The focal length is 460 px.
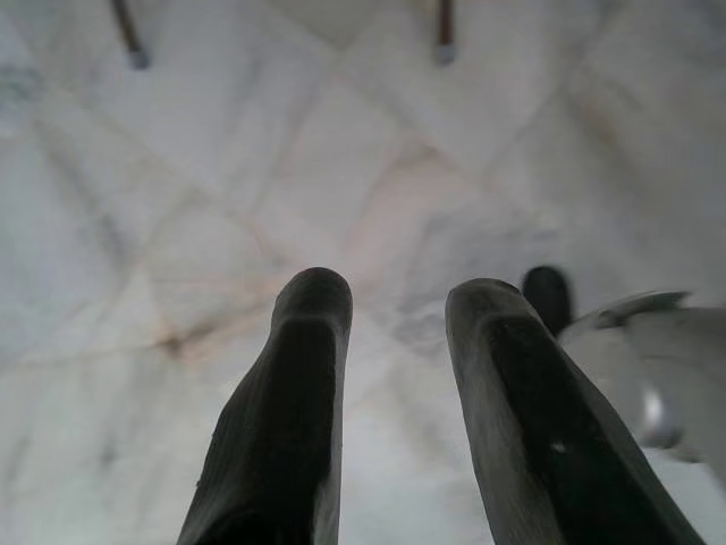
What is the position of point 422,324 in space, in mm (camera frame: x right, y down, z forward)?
(79, 71, 658)

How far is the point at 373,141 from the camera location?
0.661m

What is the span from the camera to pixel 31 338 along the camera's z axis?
0.770 m

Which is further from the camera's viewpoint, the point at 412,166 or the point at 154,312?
the point at 154,312

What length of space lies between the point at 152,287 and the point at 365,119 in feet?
1.321

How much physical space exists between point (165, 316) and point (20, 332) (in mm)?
269

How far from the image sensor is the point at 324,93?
0.673 metres

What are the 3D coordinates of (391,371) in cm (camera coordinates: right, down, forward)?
(3.7, 13.8, 66.6)

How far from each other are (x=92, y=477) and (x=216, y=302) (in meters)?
0.353

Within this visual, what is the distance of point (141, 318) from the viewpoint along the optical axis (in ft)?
2.368

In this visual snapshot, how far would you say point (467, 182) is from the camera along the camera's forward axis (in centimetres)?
64.4

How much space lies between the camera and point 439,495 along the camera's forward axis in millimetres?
661

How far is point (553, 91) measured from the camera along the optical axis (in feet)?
2.069

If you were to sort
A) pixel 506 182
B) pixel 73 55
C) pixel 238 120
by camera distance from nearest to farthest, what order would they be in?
pixel 506 182
pixel 238 120
pixel 73 55

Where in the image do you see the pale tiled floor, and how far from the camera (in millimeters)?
(171, 204), 715 millimeters

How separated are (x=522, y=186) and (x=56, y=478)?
84.3 cm

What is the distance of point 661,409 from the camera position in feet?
0.797

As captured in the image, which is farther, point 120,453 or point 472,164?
point 120,453
